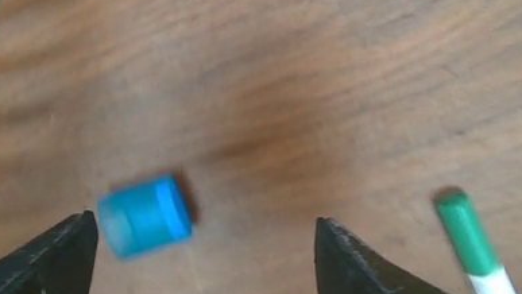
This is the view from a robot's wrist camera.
Along where the gripper points, the separation between its tips and the blue pen cap located at x=145, y=217 is 30 millimetres.
From the lens, the small green cap located at x=468, y=236 is about 191 millimetres away.
The left/right displacement of the blue pen cap located at x=145, y=217 relative to the tool tip is 25 millimetres to the left.
With the gripper as reference, the small green cap located at x=468, y=236 sits to the right.
